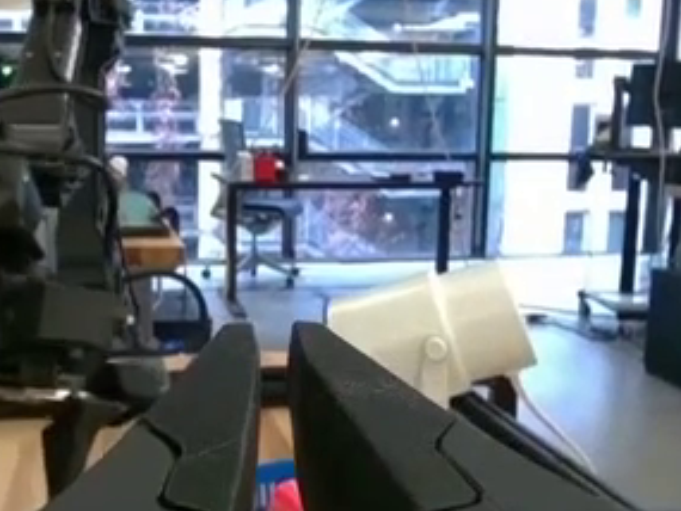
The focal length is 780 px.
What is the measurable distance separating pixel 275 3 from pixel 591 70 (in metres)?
1.91

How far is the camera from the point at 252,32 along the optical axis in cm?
430.3

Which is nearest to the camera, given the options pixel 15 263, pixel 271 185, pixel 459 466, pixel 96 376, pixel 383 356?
pixel 459 466

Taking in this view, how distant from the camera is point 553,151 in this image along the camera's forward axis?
4.85 metres

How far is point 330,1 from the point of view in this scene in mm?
4397

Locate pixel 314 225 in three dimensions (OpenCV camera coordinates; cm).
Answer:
(-16.6, -17.5, 451.1)

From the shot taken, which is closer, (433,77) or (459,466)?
(459,466)

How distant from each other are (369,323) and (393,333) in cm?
2.0

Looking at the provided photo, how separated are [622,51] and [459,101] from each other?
3.345 feet

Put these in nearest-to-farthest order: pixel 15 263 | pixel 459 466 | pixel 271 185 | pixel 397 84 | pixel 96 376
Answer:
pixel 459 466 < pixel 15 263 < pixel 96 376 < pixel 271 185 < pixel 397 84

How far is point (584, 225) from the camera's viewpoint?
16.246 feet

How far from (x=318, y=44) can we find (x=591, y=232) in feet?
6.58

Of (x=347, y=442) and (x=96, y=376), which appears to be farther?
(x=96, y=376)

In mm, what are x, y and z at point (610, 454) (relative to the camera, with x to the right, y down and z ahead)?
(868, 653, 2745)

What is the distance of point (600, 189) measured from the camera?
16.267 ft

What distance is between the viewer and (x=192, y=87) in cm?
425.6

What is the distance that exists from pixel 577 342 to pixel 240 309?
1.68m

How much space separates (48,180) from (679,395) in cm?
333.6

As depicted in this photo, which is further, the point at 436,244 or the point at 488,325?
the point at 436,244

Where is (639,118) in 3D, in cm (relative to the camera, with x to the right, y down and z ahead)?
(138.3, -65.3, 391.3)

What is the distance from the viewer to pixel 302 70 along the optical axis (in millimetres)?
4409

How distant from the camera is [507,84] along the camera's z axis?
15.520ft

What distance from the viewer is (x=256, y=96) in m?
4.36
